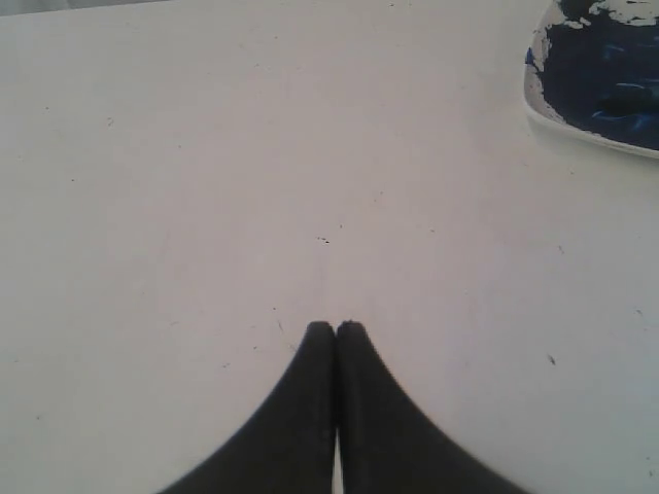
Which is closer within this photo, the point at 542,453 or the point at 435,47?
the point at 542,453

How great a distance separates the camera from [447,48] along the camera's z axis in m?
0.503

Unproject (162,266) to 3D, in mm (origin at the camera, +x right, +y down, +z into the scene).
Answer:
(-109, 27, 333)

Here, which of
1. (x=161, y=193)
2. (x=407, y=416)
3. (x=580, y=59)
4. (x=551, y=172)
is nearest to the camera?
(x=407, y=416)

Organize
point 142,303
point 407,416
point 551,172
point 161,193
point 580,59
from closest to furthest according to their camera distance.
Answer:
point 407,416 → point 142,303 → point 551,172 → point 161,193 → point 580,59

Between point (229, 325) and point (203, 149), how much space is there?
18.5 cm

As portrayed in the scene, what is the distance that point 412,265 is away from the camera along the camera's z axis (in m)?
0.312

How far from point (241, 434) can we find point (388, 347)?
8.23 inches

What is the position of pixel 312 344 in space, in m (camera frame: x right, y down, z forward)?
(-0.003, 0.025, 0.105)

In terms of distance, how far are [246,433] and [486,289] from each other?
24.4 cm

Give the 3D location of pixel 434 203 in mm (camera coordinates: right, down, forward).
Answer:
(73, -15, 350)

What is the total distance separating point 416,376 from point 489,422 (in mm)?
40

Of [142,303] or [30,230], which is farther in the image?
[30,230]

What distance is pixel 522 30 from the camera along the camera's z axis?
1.680 ft

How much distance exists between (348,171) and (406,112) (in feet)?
0.293

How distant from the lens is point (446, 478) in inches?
2.42

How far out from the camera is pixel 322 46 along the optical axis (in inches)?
21.01

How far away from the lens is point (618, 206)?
33.1 cm

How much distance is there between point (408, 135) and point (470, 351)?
0.199 meters

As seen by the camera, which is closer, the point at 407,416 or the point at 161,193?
the point at 407,416

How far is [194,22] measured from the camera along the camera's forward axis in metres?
0.613

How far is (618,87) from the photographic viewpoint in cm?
41.3

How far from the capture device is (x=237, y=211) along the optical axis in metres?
0.365
